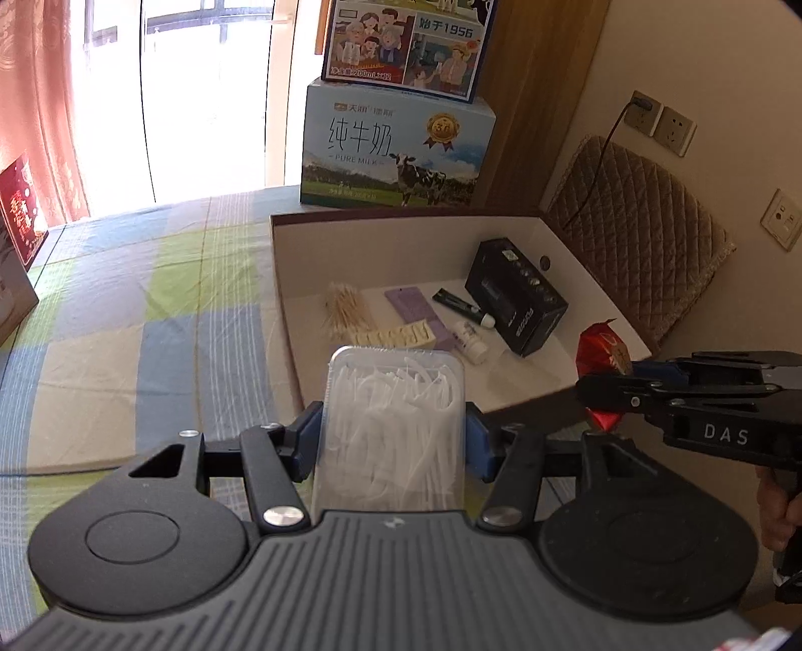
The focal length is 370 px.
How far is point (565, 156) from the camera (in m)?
0.83
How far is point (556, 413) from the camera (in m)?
0.30
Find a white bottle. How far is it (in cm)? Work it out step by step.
Location: (471, 346)
Opposite edges: (455, 323), (483, 361)
Size in the image = sqrt((483 - 455)^2 + (361 - 323)^2) = 47 px
Real size ≈ 5.4 cm
Distance = focal length * real size / size in the image = 370 * 5.4 / 47 = 42.5 cm
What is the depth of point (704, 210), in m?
0.51
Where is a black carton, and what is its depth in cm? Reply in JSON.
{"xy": [505, 283], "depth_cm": 42.7}
